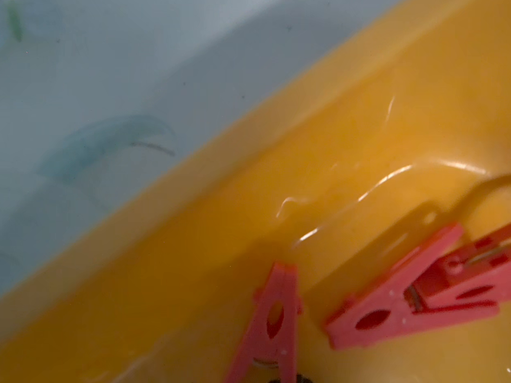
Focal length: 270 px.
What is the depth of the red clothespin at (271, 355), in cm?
9.3
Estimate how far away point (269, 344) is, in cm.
9.7
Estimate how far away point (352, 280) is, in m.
0.10
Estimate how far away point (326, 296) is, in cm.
10.0
